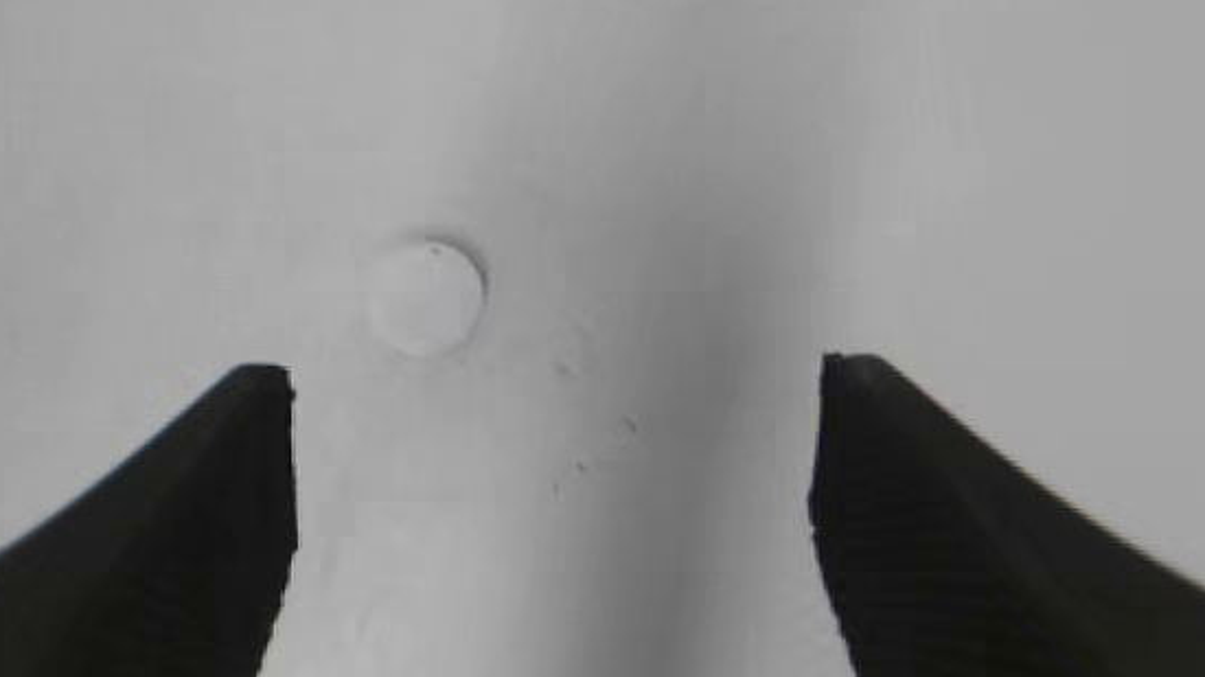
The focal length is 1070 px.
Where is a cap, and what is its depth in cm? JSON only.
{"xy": [428, 296], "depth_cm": 36.1}
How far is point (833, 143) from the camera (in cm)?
38.0
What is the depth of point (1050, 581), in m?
0.076
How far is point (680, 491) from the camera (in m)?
0.354
